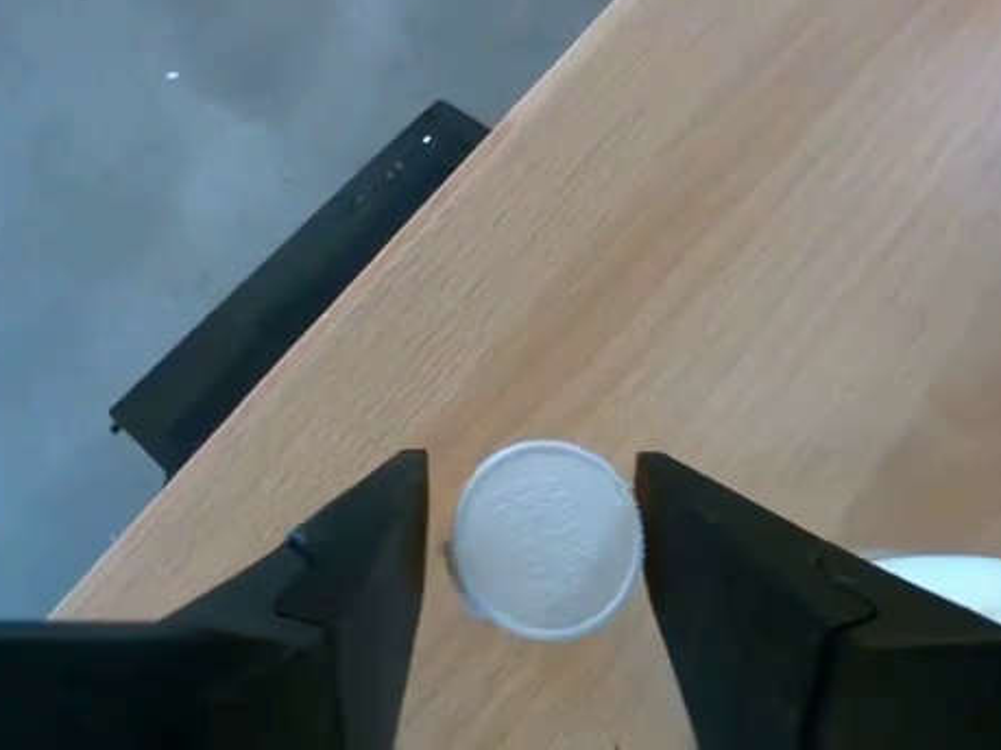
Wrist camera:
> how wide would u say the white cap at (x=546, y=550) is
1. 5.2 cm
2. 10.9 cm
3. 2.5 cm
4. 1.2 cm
3.
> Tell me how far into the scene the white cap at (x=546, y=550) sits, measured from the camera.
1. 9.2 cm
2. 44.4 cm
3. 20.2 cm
1.
